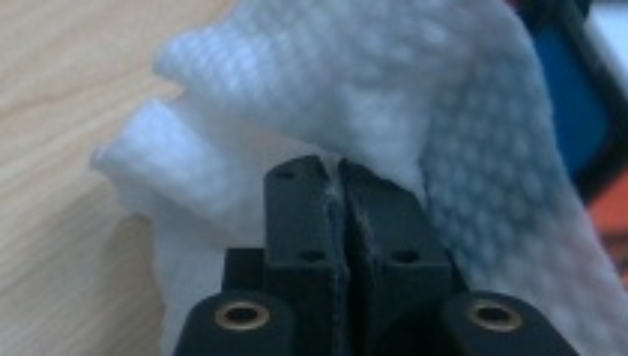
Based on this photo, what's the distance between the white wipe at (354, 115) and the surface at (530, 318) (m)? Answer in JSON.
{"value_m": 0.035}
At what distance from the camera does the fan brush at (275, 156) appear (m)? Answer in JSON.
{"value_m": null}
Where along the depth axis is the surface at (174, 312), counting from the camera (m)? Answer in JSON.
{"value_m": 0.152}
